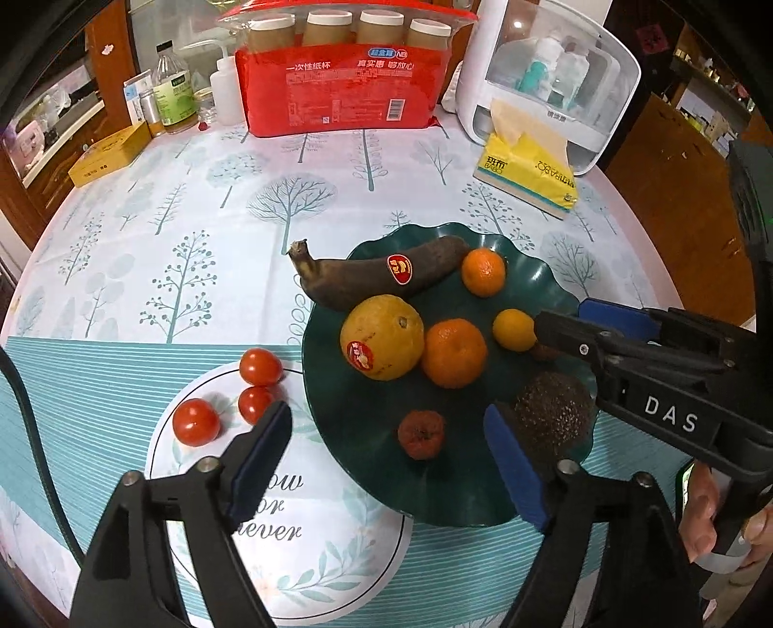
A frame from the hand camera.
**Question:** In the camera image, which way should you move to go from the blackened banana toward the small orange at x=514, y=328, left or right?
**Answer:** Right.

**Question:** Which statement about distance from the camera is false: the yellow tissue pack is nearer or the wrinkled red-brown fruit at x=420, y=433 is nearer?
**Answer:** The yellow tissue pack is nearer.

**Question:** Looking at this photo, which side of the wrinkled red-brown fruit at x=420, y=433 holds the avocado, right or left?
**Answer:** Right.

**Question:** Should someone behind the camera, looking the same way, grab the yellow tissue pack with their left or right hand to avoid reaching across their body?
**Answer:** Right.

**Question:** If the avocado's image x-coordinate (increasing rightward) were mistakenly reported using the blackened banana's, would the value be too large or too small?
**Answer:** Too small.

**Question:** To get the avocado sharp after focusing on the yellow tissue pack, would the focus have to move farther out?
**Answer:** No.

